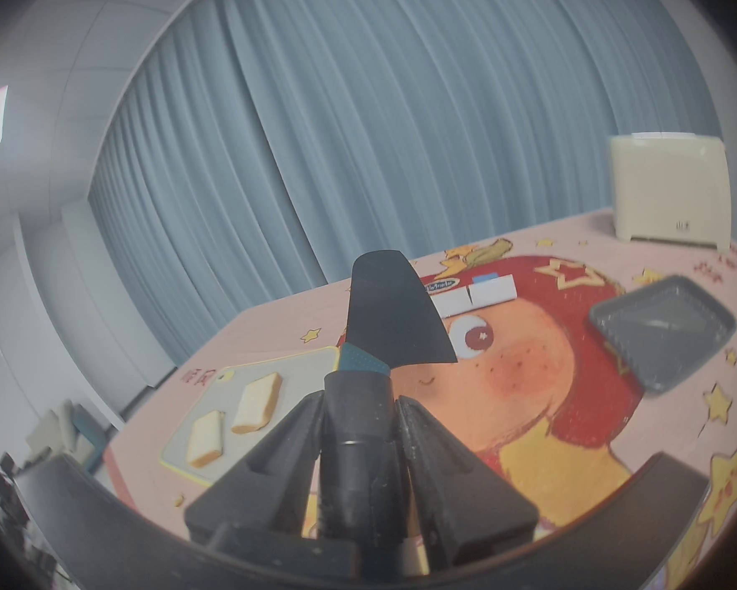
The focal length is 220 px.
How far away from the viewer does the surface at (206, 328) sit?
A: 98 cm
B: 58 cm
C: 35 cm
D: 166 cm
D: 166 cm

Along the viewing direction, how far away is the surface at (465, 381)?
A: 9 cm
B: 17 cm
B: 17 cm

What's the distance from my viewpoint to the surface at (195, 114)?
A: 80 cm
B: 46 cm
A: 80 cm

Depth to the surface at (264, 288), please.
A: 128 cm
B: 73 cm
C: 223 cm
A: 128 cm

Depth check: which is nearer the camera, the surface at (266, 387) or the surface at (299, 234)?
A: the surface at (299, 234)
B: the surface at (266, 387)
B: the surface at (266, 387)

